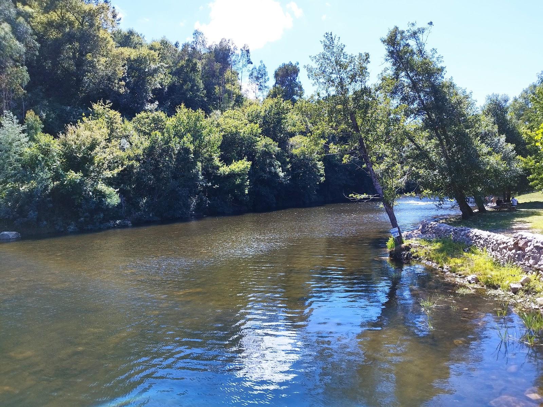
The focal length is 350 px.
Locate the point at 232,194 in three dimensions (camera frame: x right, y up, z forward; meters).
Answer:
(-5.62, 1.25, 50.69)

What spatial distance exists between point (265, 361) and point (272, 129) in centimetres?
5827

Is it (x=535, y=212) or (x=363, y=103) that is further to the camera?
(x=535, y=212)

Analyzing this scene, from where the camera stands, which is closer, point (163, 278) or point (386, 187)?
point (163, 278)

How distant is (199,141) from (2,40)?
24.4 metres

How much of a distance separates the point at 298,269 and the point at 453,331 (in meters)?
8.25

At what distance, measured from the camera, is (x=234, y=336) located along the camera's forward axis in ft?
30.5

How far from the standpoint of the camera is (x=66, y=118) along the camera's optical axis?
50312 millimetres

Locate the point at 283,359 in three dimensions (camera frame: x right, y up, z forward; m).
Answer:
(0.27, -3.58, 8.02)

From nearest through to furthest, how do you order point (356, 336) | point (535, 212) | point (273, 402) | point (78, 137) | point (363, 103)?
point (273, 402), point (356, 336), point (363, 103), point (535, 212), point (78, 137)

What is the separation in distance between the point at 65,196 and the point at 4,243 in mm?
7895

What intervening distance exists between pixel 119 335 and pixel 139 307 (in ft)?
7.68

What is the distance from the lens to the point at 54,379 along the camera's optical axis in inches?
287

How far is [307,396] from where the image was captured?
21.6ft

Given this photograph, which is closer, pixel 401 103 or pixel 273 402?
pixel 273 402

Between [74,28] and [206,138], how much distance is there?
30.1 m

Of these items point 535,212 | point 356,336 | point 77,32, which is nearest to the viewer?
point 356,336

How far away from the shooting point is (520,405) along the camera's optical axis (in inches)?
234

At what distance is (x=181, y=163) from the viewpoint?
43000mm

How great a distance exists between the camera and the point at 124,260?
1972 cm

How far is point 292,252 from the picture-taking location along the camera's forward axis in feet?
67.5

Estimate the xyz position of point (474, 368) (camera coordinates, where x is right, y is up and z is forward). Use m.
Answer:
(4.17, -3.38, 7.18)

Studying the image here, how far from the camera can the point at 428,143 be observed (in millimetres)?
24141
